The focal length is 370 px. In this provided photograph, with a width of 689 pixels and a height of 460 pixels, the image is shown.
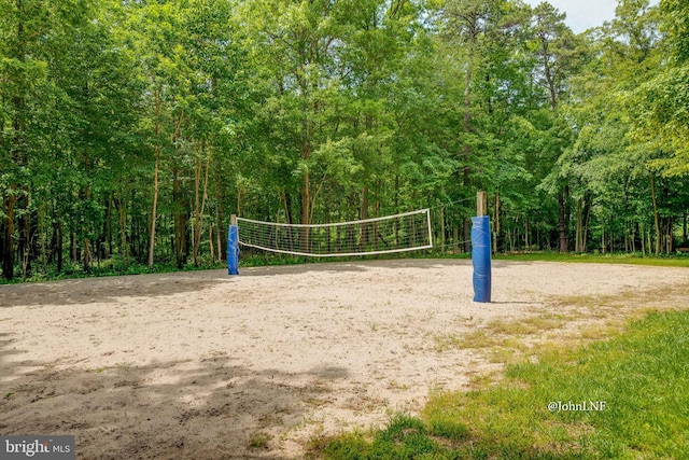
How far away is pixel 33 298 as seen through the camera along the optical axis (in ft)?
25.1

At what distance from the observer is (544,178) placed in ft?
74.8

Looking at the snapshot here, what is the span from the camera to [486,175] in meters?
18.5

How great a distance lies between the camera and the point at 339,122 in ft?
55.5

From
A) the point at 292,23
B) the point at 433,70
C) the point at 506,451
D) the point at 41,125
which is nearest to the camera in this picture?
the point at 506,451

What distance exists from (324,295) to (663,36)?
60.4ft

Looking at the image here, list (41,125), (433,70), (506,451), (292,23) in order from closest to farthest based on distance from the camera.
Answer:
(506,451)
(41,125)
(292,23)
(433,70)

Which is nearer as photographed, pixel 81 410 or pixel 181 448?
pixel 181 448

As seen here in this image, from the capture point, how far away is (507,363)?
362 cm

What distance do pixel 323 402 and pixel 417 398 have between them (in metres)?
0.73

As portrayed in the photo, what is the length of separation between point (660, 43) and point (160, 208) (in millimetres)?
21187

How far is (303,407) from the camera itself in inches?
109

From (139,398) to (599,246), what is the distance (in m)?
38.2

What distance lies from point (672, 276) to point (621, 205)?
512 inches

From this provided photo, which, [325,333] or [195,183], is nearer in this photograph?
[325,333]

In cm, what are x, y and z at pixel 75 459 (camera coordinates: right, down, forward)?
(-155, 132, 216)

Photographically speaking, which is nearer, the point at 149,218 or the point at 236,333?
the point at 236,333

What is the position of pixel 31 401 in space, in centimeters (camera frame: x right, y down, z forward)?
(-245, 134, 293)

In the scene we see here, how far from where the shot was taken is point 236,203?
20.9 meters

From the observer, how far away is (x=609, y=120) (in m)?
16.1

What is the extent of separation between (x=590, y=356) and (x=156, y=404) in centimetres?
391

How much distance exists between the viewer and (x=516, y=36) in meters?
21.4

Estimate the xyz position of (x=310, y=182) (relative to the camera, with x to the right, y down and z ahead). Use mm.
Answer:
(-1610, -2249, 17750)
